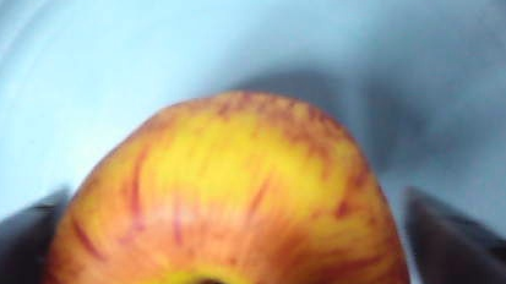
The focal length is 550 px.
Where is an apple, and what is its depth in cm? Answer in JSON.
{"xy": [234, 227], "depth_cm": 8.3}
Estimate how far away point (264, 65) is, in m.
0.152
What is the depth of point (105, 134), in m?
0.158
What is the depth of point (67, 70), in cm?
15.8
